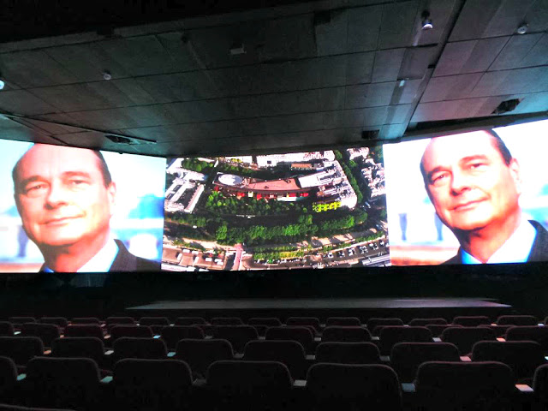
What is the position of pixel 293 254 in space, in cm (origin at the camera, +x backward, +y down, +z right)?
(-879, 119, 47)

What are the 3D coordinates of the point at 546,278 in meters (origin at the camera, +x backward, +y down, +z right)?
(-7.79, 1.57, 5.86)

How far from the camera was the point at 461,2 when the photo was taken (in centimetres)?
406

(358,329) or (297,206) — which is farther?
(297,206)

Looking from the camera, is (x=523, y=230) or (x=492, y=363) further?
(x=523, y=230)

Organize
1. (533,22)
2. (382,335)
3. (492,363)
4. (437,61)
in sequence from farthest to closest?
(437,61)
(533,22)
(382,335)
(492,363)

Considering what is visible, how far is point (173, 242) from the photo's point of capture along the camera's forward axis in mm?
9148

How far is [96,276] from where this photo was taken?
364 inches

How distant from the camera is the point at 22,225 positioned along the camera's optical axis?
338 inches

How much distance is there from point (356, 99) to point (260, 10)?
2.93m

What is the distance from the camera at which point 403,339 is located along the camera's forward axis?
3.54 m

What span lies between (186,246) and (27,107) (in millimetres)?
4405

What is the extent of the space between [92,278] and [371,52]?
8291 millimetres

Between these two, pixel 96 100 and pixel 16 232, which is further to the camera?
pixel 16 232

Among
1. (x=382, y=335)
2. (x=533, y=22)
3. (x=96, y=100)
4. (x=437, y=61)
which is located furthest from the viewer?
(x=96, y=100)

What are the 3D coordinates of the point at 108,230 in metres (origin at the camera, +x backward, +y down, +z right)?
(-8.80, 0.61, -4.02)

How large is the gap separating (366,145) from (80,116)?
626cm

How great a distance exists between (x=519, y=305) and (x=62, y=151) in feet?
36.2

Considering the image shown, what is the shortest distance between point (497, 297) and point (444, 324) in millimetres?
4208

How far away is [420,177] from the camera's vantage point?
825cm

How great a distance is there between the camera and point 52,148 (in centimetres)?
874

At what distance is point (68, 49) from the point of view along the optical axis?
471cm

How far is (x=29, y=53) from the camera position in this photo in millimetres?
4785
